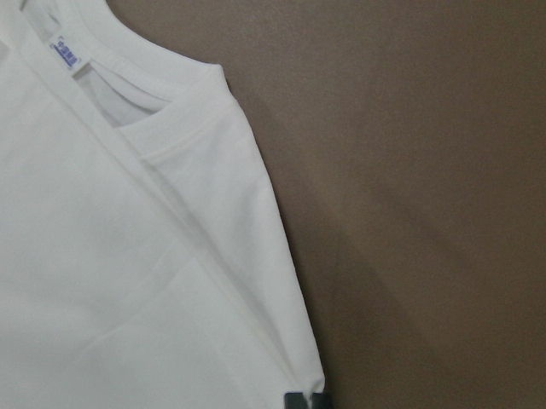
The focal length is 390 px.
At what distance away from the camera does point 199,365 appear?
191 mm

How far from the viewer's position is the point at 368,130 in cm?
19.6

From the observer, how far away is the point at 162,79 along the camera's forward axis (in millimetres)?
221

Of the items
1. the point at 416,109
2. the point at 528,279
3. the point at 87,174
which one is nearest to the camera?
the point at 528,279

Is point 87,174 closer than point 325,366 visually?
No

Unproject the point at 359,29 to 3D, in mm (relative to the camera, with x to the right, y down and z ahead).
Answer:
(44, -91, 205)

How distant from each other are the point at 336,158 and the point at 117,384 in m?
0.158

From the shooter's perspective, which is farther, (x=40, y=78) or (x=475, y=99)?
(x=40, y=78)

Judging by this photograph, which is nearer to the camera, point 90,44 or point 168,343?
point 168,343

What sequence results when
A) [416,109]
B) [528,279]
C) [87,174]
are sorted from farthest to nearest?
1. [87,174]
2. [416,109]
3. [528,279]

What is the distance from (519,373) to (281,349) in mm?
102

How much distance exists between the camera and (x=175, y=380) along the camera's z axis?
192mm

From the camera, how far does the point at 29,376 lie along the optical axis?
0.682 feet

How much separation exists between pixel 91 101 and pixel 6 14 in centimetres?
9.6

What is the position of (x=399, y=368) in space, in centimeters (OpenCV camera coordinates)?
(5.6, 7.4, 17.7)

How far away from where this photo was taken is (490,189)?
0.181m

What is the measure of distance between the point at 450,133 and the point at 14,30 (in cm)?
26.8

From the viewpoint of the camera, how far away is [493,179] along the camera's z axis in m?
0.181

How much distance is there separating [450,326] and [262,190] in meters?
0.107

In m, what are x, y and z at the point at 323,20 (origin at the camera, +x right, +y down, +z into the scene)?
(0.026, -0.097, 0.210)

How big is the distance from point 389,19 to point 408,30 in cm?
1.1

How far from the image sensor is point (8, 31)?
0.823 ft

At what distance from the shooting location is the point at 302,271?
192 millimetres
